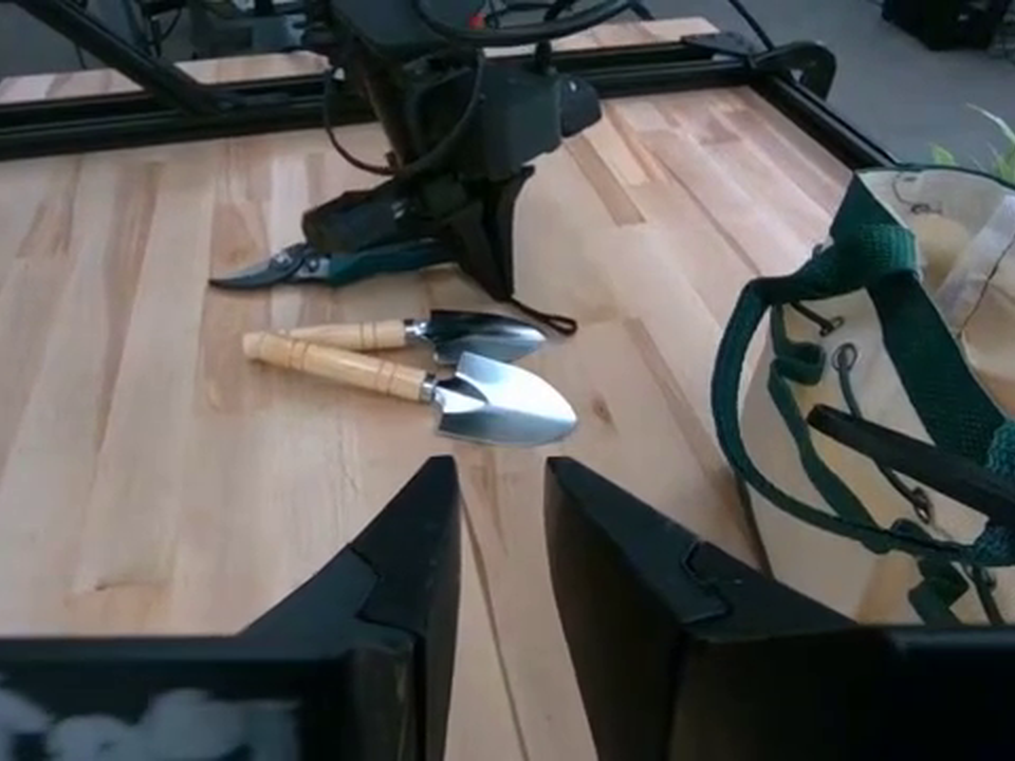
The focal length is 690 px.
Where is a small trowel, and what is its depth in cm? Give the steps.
Position in the image: (502, 404)
Edges: (249, 356), (573, 415)
Span in the image = √((573 − 249)² + (415 − 356)²) = 329 px
Real span ≈ 18.1 cm
Distance from the camera = focal length × real span / span in the image = 690 × 18.1 / 329 = 38.0 cm
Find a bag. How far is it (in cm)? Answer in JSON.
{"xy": [952, 284], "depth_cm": 26.3}
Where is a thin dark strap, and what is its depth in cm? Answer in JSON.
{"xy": [563, 324], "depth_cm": 40.8}
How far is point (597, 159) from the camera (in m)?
0.550
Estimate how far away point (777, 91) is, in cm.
61.1
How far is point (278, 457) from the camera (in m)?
0.344
